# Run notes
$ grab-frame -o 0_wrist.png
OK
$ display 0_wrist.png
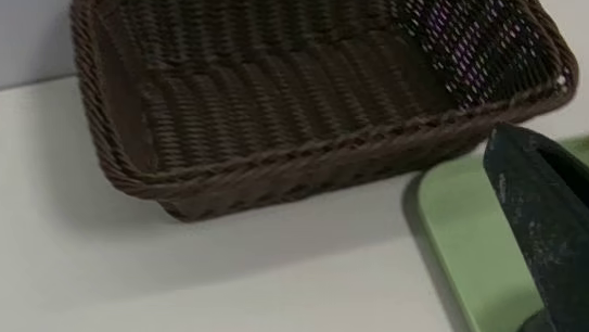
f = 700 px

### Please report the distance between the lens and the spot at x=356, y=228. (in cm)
49.7

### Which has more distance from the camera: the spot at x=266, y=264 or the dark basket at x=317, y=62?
dark basket at x=317, y=62

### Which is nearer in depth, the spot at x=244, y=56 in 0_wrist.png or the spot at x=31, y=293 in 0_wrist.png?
spot at x=31, y=293 in 0_wrist.png

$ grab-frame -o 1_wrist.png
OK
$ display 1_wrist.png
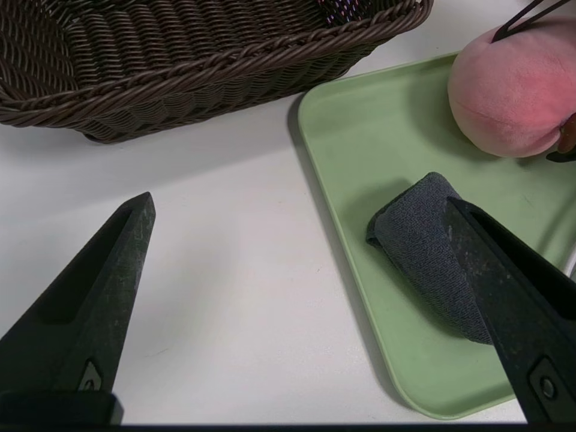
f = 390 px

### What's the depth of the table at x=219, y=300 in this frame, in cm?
28.0

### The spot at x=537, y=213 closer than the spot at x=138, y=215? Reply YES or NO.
NO

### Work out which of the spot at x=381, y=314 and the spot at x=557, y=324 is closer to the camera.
spot at x=557, y=324

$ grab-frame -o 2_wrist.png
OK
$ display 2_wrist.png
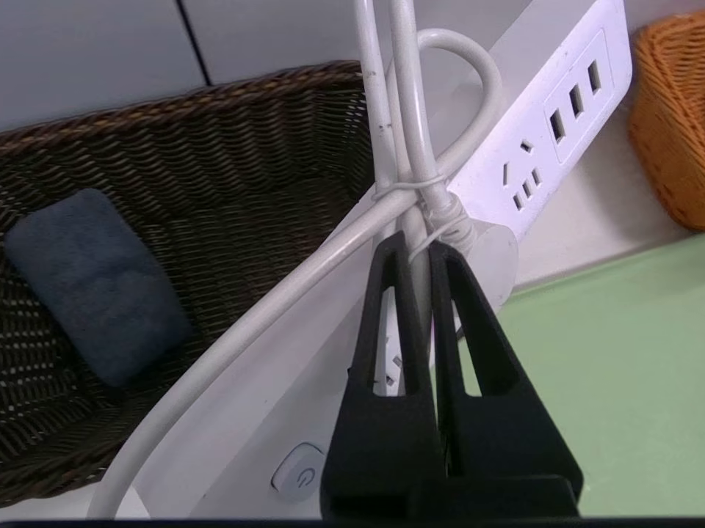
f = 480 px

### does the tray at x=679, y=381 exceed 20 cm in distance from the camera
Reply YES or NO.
YES

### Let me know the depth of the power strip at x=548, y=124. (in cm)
20.2

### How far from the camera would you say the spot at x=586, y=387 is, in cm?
35.7

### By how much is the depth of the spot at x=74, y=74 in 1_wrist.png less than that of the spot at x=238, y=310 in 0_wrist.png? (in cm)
13.8

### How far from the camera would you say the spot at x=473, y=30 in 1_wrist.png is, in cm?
37.8

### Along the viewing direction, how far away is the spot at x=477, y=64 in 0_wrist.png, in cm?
52.7

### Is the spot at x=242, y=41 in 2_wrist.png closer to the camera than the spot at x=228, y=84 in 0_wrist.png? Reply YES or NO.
YES

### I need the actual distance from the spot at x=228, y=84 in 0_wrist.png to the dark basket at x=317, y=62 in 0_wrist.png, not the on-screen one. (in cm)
7.4

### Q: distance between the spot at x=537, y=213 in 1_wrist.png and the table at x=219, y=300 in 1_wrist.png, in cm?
25.8

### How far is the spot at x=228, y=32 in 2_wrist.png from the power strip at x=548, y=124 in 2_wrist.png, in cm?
18.5

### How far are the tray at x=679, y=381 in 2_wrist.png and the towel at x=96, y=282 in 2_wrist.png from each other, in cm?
43.1

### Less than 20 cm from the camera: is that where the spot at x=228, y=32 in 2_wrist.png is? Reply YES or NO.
NO

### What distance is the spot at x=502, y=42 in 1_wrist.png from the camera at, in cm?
28.7

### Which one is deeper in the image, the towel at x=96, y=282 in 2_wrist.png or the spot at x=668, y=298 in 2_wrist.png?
spot at x=668, y=298 in 2_wrist.png

